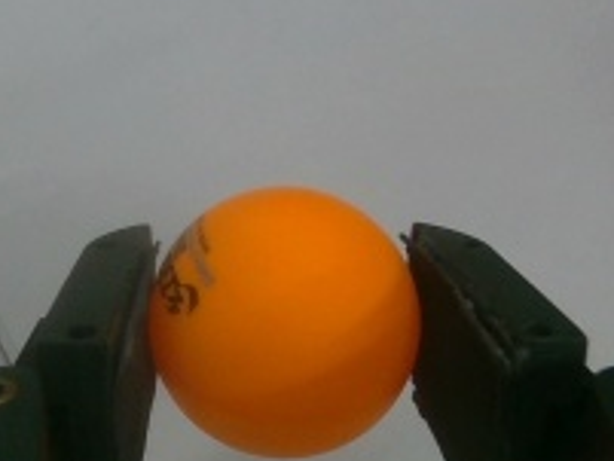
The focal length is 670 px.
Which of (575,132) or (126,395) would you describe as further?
(575,132)

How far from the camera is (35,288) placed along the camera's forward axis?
20.3 centimetres

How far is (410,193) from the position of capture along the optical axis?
0.275 meters

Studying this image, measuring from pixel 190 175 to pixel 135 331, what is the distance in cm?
17.2

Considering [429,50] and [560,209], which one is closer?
[560,209]

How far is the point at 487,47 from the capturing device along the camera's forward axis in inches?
13.52

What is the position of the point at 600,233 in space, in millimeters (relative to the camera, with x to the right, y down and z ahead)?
(121, 1, 296)

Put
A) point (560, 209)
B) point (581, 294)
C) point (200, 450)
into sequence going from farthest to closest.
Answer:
point (560, 209), point (581, 294), point (200, 450)

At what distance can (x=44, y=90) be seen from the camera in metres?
0.246

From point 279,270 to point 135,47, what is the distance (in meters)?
0.225

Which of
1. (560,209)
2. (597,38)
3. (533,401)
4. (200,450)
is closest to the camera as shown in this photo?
(533,401)

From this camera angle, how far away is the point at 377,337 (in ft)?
0.253

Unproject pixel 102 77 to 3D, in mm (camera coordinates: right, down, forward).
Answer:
(-82, -61, 257)

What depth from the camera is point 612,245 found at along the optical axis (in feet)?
0.962

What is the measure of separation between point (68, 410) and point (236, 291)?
0.073ft

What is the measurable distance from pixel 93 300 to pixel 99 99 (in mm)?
193

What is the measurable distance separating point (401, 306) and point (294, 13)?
10.12 inches

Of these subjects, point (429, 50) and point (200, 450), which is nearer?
point (200, 450)

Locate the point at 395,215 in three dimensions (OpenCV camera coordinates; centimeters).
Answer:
(3.3, -0.6, 26.7)

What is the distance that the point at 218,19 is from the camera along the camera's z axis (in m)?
0.296

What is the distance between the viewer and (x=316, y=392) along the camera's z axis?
75 mm

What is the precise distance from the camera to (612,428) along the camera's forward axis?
0.064 m

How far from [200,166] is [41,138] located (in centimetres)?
6.0
